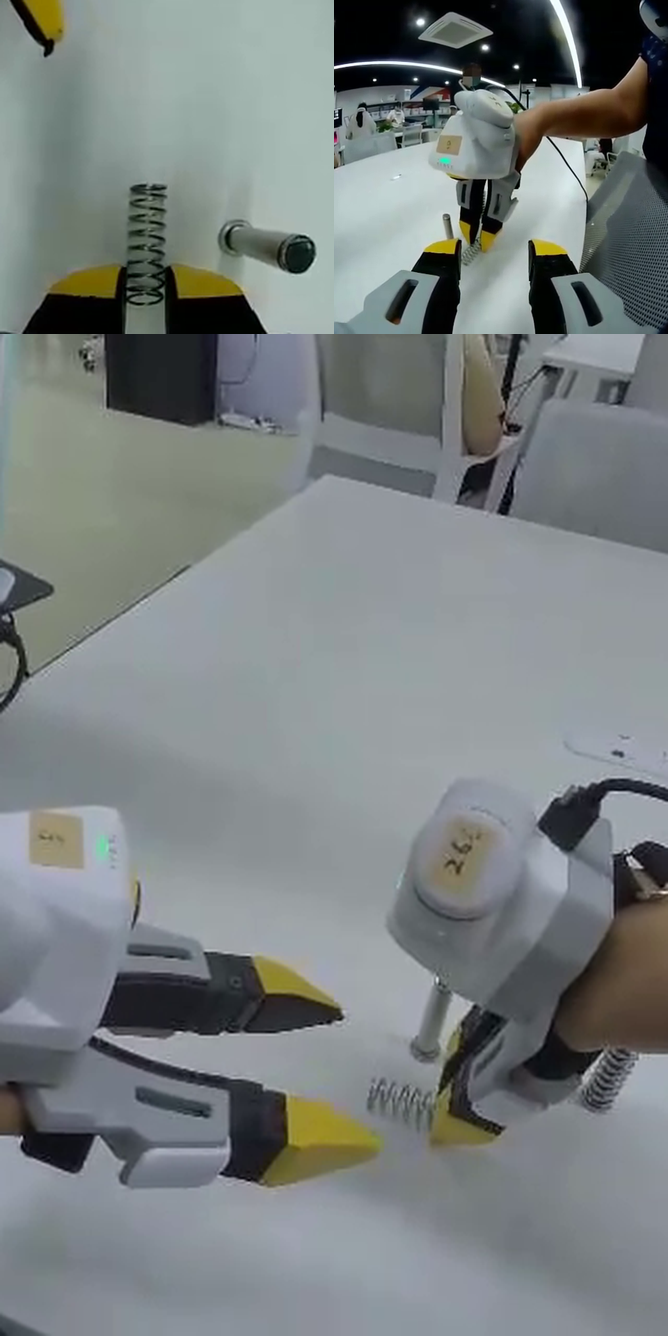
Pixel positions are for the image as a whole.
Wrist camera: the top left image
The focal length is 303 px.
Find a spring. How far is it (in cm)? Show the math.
Pixel: (148, 235)
Endpoints: (127, 244), (164, 245)
Span in the image = √((164 − 127)² + (245 − 244)²) = 37 px
True span ≈ 1.5 cm
Distance = focal length × true span ÷ span in the image = 303 × 1.5 ÷ 37 = 12.3 cm
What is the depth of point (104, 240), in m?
0.12
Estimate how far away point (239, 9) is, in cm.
15.0
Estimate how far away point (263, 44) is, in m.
0.14
